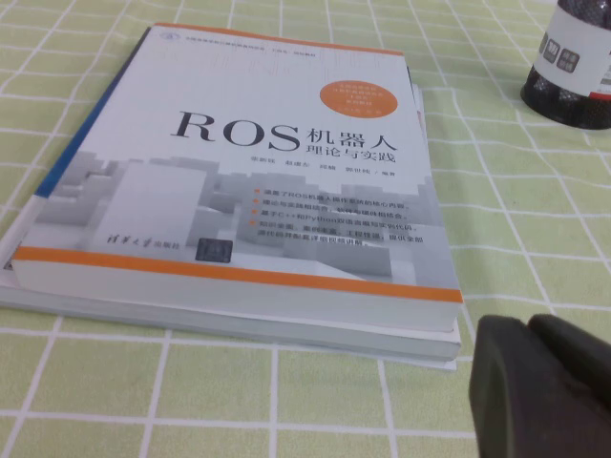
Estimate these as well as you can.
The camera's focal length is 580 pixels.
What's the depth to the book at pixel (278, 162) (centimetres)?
31.9
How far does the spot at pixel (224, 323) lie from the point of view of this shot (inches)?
10.3
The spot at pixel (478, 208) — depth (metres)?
0.352
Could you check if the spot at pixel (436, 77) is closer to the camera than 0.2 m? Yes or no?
No.
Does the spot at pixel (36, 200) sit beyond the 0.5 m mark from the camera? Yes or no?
No.
